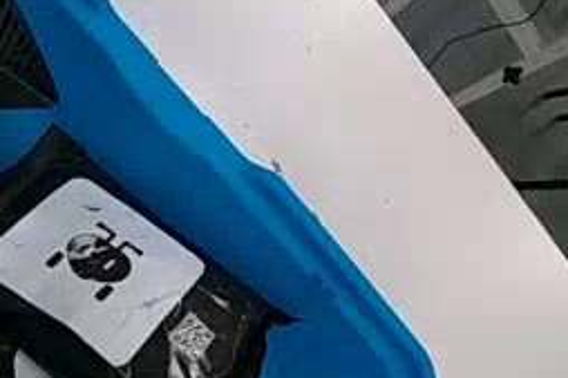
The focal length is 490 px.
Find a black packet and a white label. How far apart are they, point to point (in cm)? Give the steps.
Black packet: pixel (137, 323), depth: about 17.3 cm
White label: pixel (86, 258), depth: about 17.6 cm
Offset in the image plane: about 3.0 cm
Depth offset = 17.6 - 17.3 = 0.3 cm
Distance = sqrt(offset in the image plane^2 + depth offset^2) = sqrt(3.0^2 + 0.3^2) = 3.0 cm
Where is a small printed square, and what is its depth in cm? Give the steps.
Location: (191, 336)
Opposite edges: (181, 351), (205, 324)
Apparent span = sqrt((205 - 181)^2 + (351 - 324)^2) = 36 px
Physical span: about 1.3 cm
Distance from the camera = focal length * physical span / apparent span = 490 * 1.3 / 36 = 17.7 cm
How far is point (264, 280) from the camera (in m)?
0.209
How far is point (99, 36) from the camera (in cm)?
16.4
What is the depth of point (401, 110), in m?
0.309
